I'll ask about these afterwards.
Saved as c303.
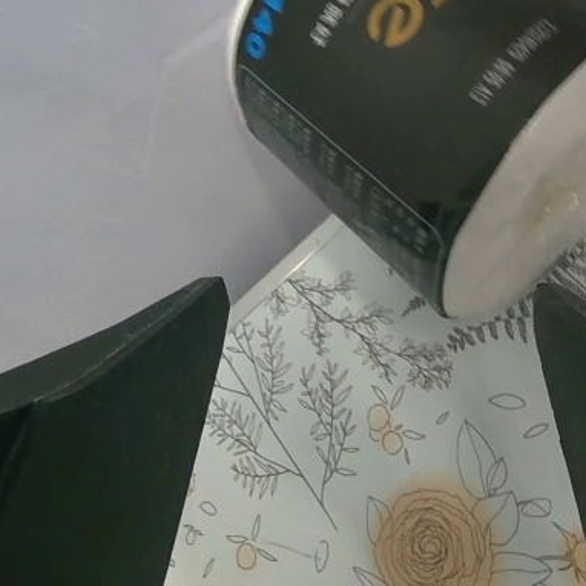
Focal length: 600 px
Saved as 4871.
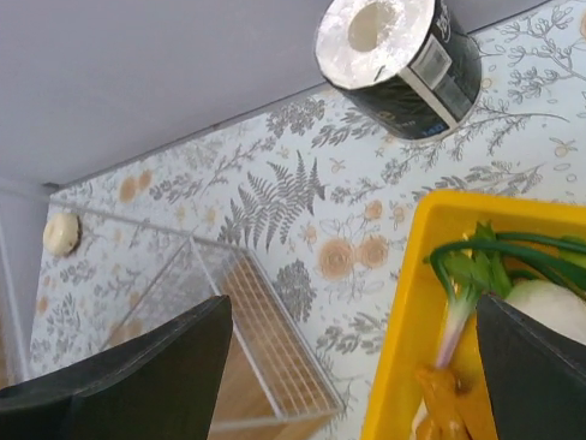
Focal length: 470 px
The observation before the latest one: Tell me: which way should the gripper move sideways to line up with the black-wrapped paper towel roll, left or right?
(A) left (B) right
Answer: B
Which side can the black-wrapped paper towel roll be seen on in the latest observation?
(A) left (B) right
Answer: B
